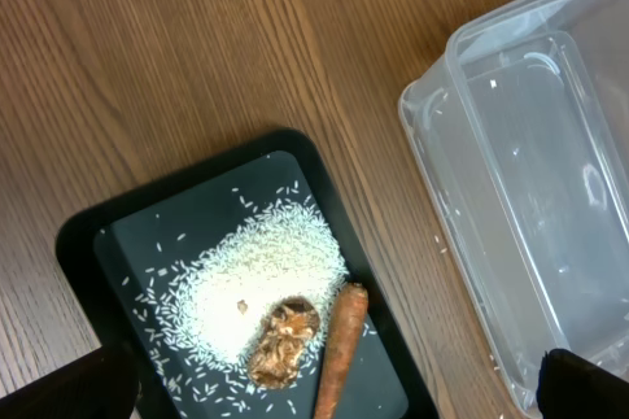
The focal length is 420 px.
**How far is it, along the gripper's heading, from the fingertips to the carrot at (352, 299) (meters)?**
about 0.195 m

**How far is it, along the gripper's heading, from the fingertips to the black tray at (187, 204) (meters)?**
about 0.223 m

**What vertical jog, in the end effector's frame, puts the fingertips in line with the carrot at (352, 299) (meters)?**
down 0.128 m

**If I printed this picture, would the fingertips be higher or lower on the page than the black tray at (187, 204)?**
lower

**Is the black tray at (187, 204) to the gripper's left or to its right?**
left

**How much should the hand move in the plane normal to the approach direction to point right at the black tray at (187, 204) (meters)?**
left 0.117 m and down 0.061 m

